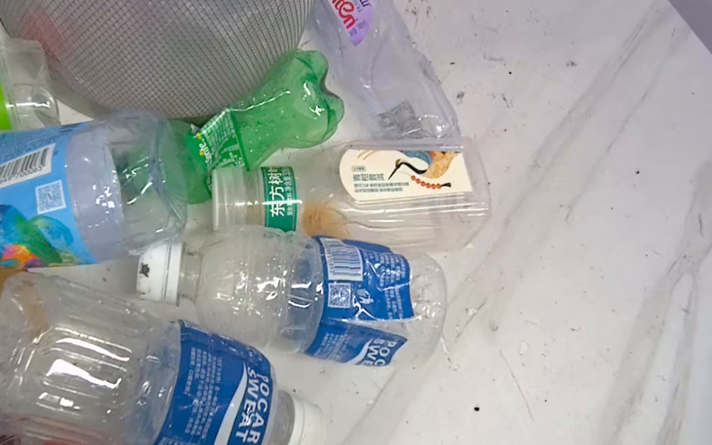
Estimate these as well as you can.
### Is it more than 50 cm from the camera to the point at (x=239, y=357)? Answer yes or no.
no

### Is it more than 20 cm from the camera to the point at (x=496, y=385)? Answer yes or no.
yes

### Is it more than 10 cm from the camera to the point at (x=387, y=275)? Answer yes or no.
yes

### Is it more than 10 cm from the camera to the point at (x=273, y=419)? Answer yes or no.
yes

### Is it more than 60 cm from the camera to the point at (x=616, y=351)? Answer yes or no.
no

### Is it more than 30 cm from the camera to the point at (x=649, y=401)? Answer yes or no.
yes

